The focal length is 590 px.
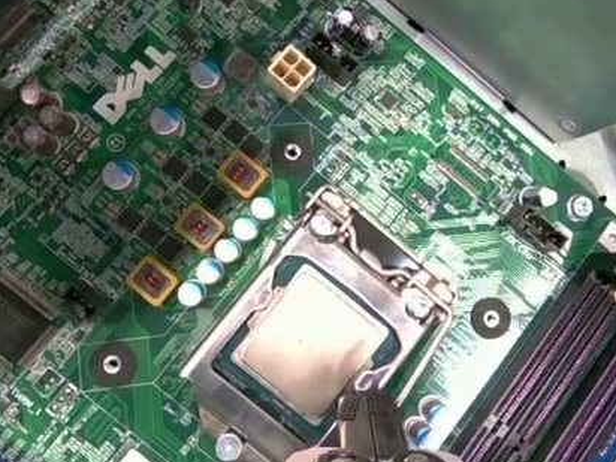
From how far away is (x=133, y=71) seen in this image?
167 mm

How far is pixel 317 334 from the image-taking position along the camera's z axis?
0.534 ft

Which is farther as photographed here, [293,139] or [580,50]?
[293,139]

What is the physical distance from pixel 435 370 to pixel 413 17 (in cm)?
10.7

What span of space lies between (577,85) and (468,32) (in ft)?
0.12

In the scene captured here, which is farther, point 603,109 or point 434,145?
point 434,145

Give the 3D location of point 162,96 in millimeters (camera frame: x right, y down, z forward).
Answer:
(-41, -38, 167)

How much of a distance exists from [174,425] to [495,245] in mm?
104

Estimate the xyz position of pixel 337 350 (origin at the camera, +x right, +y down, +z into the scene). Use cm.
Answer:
(0.8, 3.2, 16.3)

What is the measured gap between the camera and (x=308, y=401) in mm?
162

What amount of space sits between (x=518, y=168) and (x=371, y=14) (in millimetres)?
64

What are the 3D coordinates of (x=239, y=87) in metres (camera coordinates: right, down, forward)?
(-0.019, -0.041, 0.169)

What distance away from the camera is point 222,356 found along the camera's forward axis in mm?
162

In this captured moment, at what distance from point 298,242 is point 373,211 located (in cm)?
2.4

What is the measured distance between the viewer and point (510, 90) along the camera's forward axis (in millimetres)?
175

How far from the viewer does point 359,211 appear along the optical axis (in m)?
0.17

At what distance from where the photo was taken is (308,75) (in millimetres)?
158

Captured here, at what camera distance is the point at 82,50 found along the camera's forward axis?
0.543 ft

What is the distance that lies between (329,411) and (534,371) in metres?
0.06

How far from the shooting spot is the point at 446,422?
0.557ft
